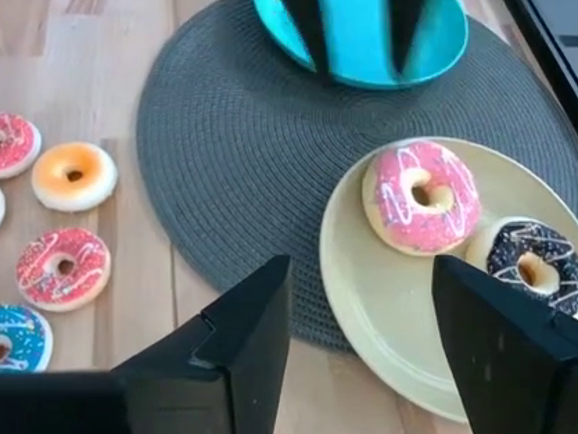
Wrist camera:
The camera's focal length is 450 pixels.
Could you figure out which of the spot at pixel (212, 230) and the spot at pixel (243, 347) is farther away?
The spot at pixel (212, 230).
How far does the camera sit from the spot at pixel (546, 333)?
66mm.
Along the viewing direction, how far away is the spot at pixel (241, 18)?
400mm.
